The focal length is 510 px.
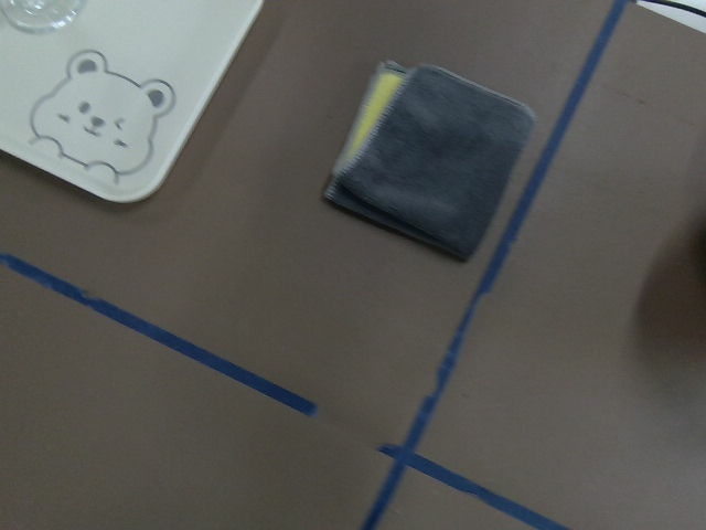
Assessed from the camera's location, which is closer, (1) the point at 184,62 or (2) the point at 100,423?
(2) the point at 100,423

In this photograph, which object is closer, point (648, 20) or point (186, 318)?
point (186, 318)

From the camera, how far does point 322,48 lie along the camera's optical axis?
1.343 feet

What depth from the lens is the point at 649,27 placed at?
41.4cm

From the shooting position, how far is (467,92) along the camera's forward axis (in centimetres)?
39.2

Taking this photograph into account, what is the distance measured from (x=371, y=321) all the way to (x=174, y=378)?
0.148 meters

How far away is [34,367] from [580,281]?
0.407m

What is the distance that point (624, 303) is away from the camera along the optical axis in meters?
0.379

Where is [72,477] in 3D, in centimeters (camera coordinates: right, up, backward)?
(-19.9, -15.1, -35.9)

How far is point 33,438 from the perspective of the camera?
0.363 m

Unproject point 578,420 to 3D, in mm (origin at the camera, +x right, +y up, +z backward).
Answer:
(161, -112, -366)

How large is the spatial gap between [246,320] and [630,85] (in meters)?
0.353

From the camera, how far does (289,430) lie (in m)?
0.364

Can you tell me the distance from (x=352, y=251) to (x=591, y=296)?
7.14 inches

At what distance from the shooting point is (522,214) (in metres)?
0.389

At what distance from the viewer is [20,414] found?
0.365 m

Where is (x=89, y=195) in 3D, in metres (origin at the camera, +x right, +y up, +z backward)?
(-0.202, 0.051, -0.389)

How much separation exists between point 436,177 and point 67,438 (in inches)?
12.81

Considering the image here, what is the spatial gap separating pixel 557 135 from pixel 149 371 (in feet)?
1.172

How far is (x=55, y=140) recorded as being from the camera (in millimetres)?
394

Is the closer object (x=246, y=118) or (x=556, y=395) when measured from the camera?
(x=556, y=395)
